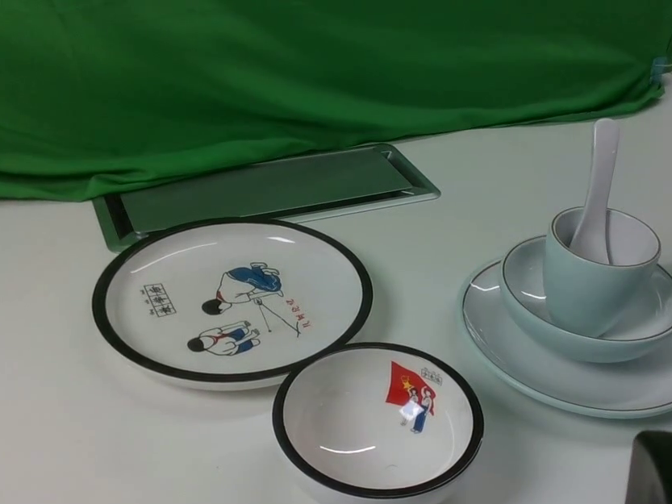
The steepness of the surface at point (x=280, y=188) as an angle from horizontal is 0°.
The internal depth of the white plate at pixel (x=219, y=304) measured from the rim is 0.018 meters.
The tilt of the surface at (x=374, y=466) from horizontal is 6°.
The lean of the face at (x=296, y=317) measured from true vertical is 89°.
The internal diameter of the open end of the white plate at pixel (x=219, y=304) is 0.177 meters.
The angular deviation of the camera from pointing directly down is 56°.
